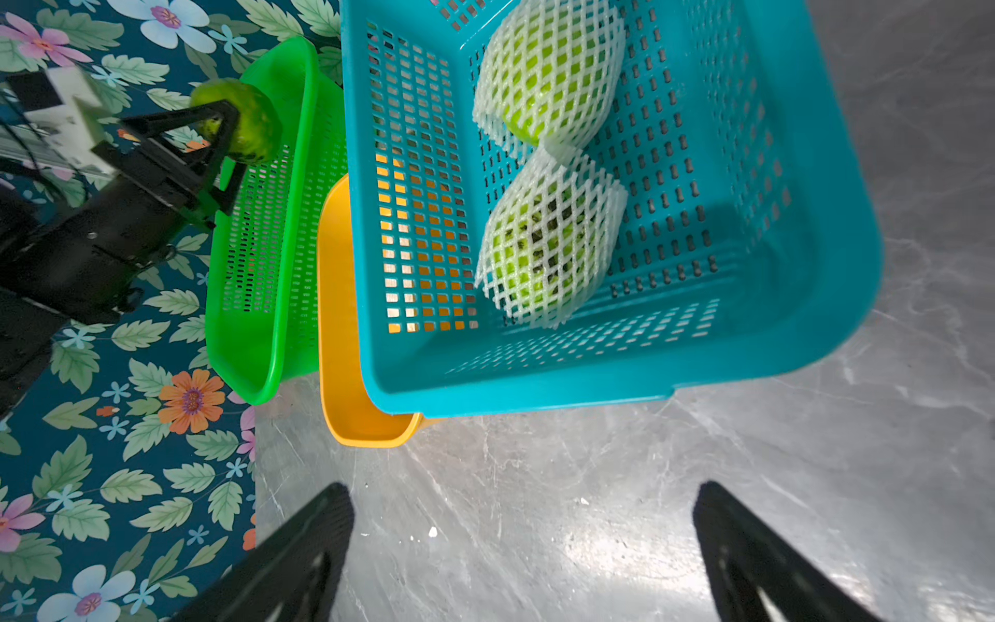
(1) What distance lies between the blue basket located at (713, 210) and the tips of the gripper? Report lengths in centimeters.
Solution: 19.6 centimeters
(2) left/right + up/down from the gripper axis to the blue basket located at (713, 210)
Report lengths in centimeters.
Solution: right 11.9 centimeters / up 4.0 centimeters
